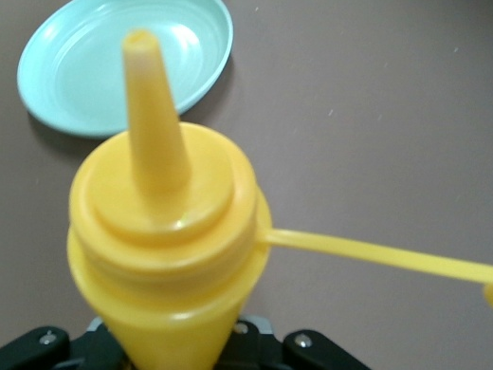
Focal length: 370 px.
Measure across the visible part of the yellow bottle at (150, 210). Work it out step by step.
Physical size ≈ 4.8 cm
Edges: (73, 183), (268, 253)
Size in pixels = √((268 − 73)² + (253 − 183)²) = 207 px
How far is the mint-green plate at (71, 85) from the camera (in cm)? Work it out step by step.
Physical size ≈ 19.7 cm
Edges: (19, 88), (231, 21)
Size in pixels = √((231 − 19)² + (88 − 21)²) = 222 px
Depth = focal length × physical size ÷ size in pixels = 370 × 19.7 ÷ 222 = 32.8 cm
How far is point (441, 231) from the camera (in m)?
0.234
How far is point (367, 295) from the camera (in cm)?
22.1
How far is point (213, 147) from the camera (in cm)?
8.1
